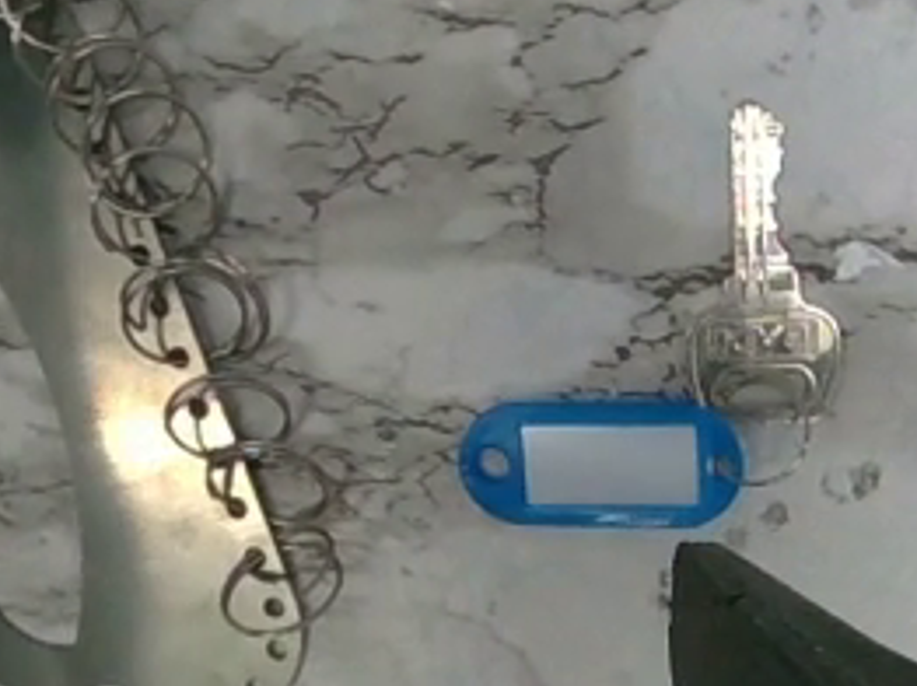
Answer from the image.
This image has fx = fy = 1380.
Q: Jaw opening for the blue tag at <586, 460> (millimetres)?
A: 22 mm or so.
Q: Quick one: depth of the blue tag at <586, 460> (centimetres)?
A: About 23.8 cm.
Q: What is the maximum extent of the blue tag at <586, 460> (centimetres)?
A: 4.9 cm.
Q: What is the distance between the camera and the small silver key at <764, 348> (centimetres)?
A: Approximately 22.9 cm.
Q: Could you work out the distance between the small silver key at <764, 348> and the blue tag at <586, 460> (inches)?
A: 1.4 in or so.
